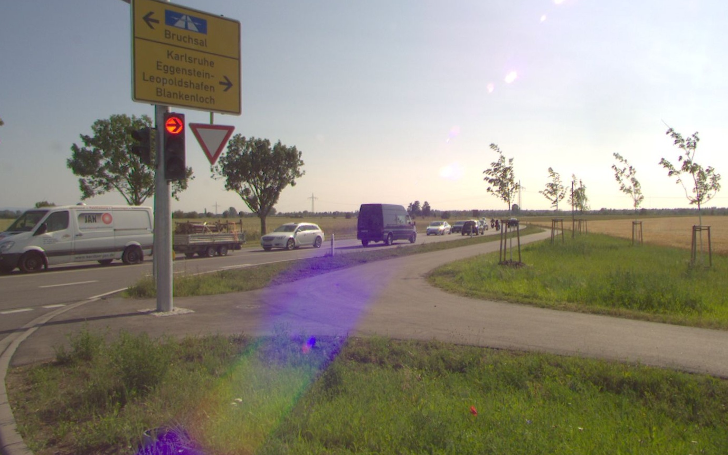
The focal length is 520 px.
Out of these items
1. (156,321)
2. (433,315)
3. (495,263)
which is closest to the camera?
(156,321)

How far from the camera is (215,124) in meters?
9.77

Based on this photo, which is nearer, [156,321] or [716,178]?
[156,321]

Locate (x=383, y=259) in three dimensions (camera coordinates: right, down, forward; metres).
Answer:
(0.88, 1.40, 23.80)

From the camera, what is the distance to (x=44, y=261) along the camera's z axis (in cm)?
1829

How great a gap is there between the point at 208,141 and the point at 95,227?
12242 mm

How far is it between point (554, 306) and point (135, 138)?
33659 millimetres

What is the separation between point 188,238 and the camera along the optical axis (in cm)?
2330

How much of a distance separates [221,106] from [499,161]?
45.5 feet

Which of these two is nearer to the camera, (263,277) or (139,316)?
(139,316)

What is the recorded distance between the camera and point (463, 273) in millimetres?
17299

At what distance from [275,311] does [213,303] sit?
5.13ft

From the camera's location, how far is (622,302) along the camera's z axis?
1102 cm

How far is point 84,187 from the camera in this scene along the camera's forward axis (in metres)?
37.2

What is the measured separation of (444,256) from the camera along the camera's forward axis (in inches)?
1010

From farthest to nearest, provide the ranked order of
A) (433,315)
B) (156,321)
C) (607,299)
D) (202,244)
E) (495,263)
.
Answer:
(202,244), (495,263), (607,299), (433,315), (156,321)

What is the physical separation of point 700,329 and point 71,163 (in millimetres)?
39615

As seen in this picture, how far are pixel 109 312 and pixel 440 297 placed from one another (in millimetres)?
7027

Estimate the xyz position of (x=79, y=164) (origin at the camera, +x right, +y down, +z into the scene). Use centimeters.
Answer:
(-1946, -411, 3594)

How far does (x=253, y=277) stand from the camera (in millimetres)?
15320

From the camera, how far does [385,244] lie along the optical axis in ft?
106

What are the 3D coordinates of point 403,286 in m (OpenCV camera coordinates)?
(1.10, 1.58, 14.36)

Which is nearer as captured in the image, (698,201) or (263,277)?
(263,277)
